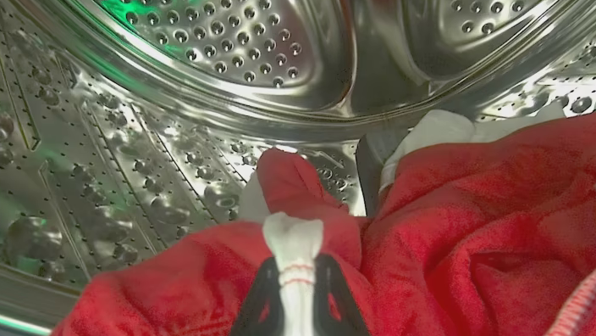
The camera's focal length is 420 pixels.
Find the distance between pixel x=453, y=26 and the camera.

Roughly 31.7cm

Measure the straight-line distance from pixel x=453, y=88 to pixel x=125, y=37.

Roughly 26.2cm

What's the distance from my viewpoint to pixel x=405, y=5?

Roughly 29.9cm

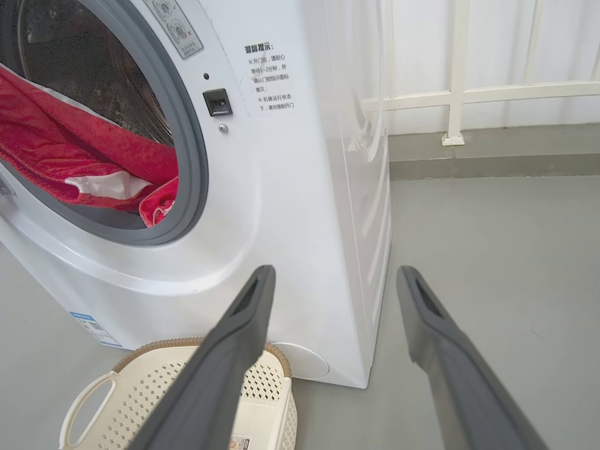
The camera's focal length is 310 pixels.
Find the distance between the white railing @ x=550, y=87 and the camera.

Roughly 75.6cm

Measure the straight-line distance from pixel x=283, y=277 to the white railing @ x=550, y=87.

Roughly 92.1cm

What's the distance from my viewpoint to pixel x=280, y=68?

Roughly 21.2cm

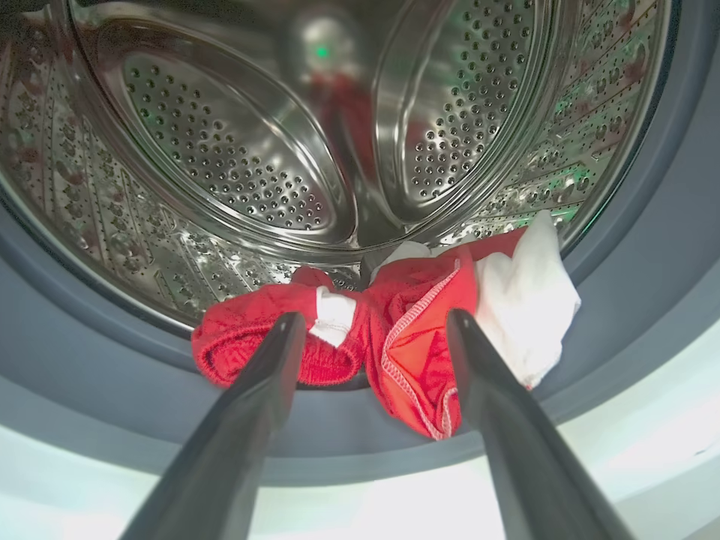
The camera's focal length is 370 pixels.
Find the distance between the grey gasket @ x=45, y=360 and the camera.

Roughly 17.3cm

Measure the straight-line distance from pixel x=53, y=399 to the grey gasket @ x=45, y=360.

Roughly 2.0cm

What's the distance from my viewpoint to pixel x=631, y=465?

Roughly 17.2cm

